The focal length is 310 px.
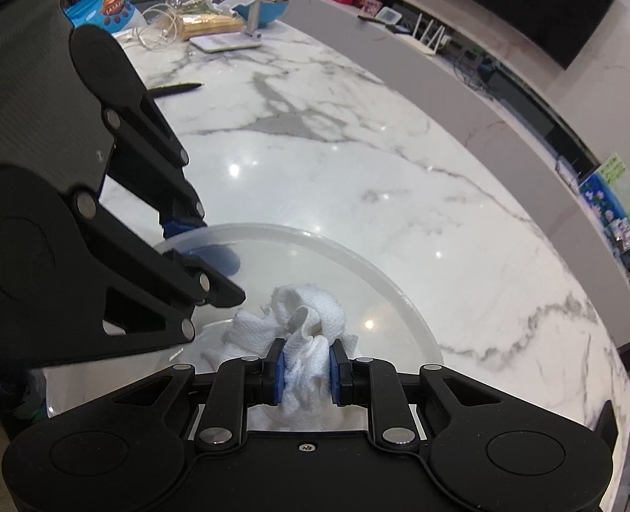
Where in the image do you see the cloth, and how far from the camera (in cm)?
[305, 319], 12.6 cm

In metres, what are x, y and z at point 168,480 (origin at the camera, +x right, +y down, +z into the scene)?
(-0.025, 0.037, 0.038)

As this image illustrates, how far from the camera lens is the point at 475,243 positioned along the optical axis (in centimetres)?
31.3

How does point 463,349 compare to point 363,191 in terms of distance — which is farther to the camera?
point 363,191

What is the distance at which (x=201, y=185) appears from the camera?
0.769ft

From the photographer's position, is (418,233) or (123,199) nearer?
(123,199)

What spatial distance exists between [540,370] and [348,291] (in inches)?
9.95

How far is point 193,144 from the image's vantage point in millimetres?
255

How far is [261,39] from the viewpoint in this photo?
16.32 inches

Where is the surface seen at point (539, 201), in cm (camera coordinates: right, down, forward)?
(96.0, -24.4, 107.0)

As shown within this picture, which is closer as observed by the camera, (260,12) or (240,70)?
(240,70)

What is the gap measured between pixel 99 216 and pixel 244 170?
0.649ft

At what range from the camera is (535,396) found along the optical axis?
0.767ft

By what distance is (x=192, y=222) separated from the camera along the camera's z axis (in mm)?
135

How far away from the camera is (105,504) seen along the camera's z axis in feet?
0.094

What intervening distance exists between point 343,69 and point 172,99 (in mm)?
295

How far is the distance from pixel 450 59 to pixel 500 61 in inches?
10.37

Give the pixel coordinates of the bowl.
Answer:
[385,291]

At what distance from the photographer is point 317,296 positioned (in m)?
0.134
